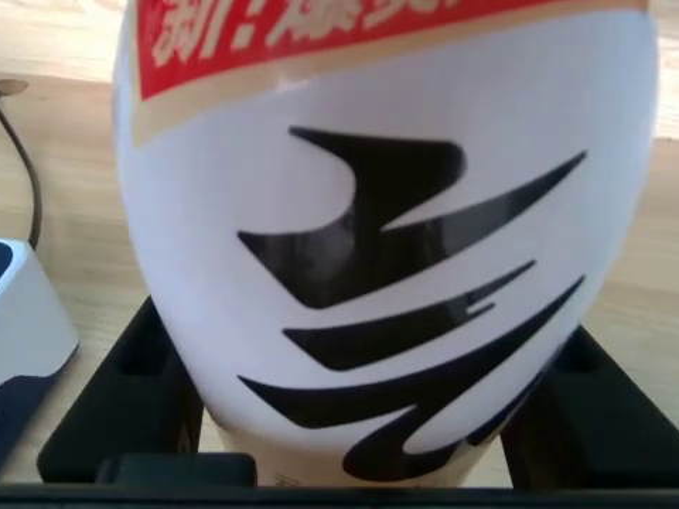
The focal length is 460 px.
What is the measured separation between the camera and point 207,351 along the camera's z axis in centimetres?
6.9

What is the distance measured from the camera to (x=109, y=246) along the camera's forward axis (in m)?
0.26

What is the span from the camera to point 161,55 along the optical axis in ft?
0.17

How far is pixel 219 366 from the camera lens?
7.0cm

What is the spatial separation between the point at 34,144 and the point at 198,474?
0.37 m

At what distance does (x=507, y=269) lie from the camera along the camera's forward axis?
0.192 feet

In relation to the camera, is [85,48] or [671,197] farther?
[85,48]

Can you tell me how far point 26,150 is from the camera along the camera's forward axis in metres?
0.33

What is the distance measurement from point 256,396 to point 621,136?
6.0 cm

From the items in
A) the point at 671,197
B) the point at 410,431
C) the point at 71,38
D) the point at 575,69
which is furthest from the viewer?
the point at 71,38

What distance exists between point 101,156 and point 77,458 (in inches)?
12.56

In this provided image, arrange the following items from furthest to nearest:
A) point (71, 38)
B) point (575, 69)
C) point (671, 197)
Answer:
point (71, 38) > point (671, 197) > point (575, 69)

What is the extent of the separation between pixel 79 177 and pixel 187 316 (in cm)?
29.7

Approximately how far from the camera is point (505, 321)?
6.3 cm

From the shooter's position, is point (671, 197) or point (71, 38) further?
point (71, 38)

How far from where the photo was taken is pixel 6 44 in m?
0.42

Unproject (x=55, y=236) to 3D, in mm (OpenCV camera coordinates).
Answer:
(-172, -11, 266)

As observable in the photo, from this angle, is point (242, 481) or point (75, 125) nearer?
point (242, 481)

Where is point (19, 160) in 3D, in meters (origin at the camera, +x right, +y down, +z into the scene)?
(-0.237, -0.070, 0.323)

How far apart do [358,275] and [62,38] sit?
0.49m

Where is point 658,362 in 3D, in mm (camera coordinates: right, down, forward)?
(157, 54, 237)

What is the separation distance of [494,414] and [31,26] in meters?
0.51

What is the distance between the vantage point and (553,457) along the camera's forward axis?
0.249 ft
